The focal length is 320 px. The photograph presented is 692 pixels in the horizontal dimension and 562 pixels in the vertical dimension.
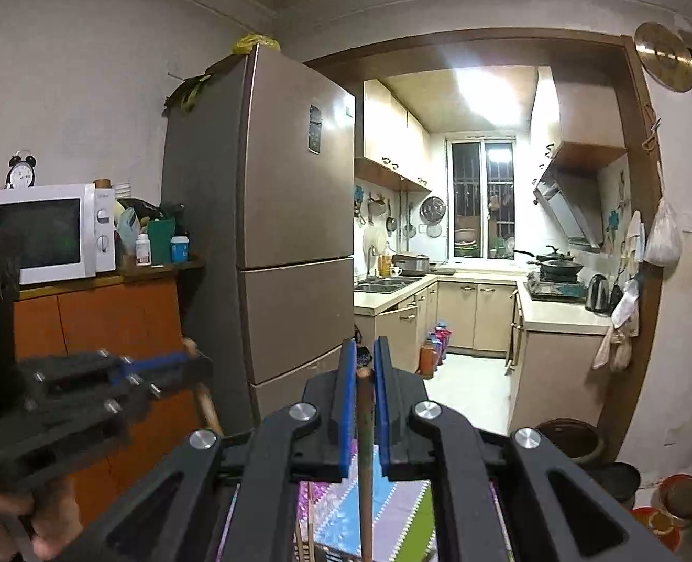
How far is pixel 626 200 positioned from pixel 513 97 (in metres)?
1.43

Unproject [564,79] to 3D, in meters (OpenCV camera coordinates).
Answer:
(1.061, -0.987, 1.069)

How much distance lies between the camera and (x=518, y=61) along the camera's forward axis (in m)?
1.11

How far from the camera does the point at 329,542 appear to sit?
39.1 centimetres

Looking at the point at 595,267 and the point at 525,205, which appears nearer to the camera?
the point at 595,267

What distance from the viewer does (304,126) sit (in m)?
0.98

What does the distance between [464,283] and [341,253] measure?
2.01 metres

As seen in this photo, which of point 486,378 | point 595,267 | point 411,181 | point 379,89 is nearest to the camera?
point 595,267

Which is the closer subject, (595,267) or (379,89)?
(595,267)

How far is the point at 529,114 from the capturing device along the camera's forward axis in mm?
2306

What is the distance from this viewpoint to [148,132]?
41.53 inches

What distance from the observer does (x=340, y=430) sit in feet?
0.25

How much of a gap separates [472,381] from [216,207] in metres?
2.33

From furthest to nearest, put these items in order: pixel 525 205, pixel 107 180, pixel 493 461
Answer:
pixel 525 205
pixel 107 180
pixel 493 461

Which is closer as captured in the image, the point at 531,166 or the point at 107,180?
the point at 107,180

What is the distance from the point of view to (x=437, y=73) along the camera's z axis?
185.1 centimetres

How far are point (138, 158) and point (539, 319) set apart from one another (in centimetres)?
194.9

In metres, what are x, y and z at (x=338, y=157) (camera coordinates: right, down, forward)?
(-0.034, -0.466, 1.161)

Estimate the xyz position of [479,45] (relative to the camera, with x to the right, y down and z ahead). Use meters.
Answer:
(0.581, -1.055, 1.063)

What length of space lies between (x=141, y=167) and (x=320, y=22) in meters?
1.22

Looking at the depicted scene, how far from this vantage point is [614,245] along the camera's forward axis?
4.367ft

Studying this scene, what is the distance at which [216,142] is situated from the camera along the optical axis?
0.90m

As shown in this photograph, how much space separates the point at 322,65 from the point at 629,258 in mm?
1739
